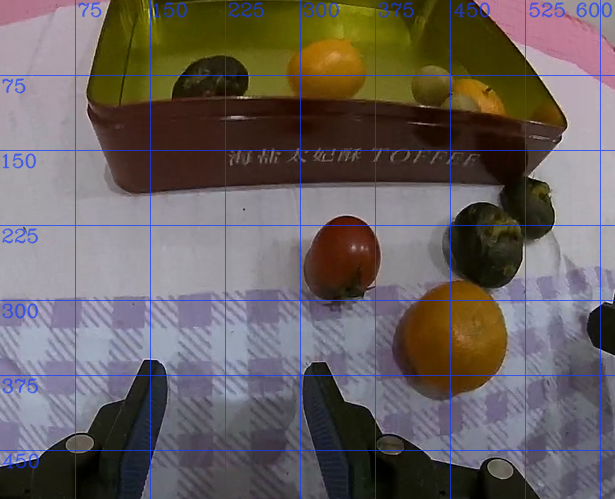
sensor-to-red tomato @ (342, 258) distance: 13.7 centimetres.
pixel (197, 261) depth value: 14.8 centimetres.
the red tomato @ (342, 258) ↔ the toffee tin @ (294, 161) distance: 4.9 centimetres.
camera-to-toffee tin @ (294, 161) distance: 15.9 centimetres.
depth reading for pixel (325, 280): 14.1 centimetres.
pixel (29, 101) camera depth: 17.2 centimetres.
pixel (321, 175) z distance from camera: 17.1 centimetres.
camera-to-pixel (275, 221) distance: 16.3 centimetres.
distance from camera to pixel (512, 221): 15.8 centimetres.
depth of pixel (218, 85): 15.7 centimetres.
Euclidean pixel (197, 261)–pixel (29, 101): 15.3 centimetres.
